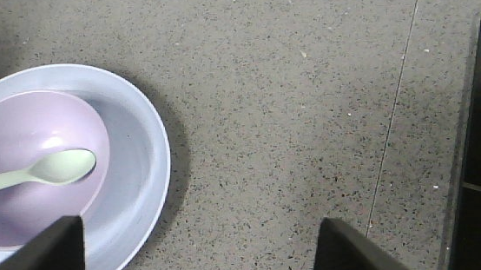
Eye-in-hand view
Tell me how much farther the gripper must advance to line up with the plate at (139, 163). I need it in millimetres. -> Approx. 236 millimetres.
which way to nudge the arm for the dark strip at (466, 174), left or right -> Right.
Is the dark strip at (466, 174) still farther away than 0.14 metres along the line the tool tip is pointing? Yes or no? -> Yes.
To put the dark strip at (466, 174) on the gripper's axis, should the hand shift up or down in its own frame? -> Down.
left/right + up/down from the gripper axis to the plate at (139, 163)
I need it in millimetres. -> 53 millimetres to the left, then 80 millimetres down.
